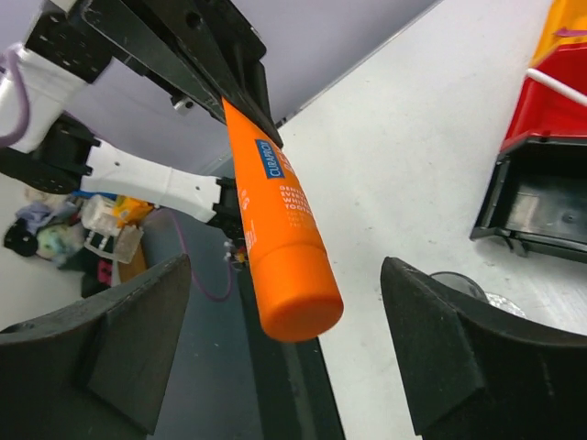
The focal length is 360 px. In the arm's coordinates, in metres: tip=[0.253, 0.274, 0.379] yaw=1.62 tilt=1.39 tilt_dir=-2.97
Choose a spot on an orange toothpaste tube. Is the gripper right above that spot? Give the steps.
Orange toothpaste tube: pixel (296, 291)
Where the gripper would land: (284, 264)
Error right in the image ≈ 0.021 m
Error up in the image ≈ -0.020 m
Image right, in the arm's axes = (cos(yaw), sin(yaw)) = (cos(1.62), sin(1.62)) = (-0.049, 0.999)
Image up, in the arm's axes = (-sin(yaw), cos(yaw)) = (-0.999, -0.049)
Move = error right * image right + error up * image up = 0.021 * (-0.049, 0.999) + (-0.020) * (-0.999, -0.049) = (0.019, 0.022) m
Target = tip + move = (0.253, 0.274) + (0.019, 0.022) = (0.272, 0.296) m
Length of the move = sqrt(0.019^2 + 0.022^2) = 0.029 m
Lined up (within 0.02 m)? 0.029 >= 0.02, so no
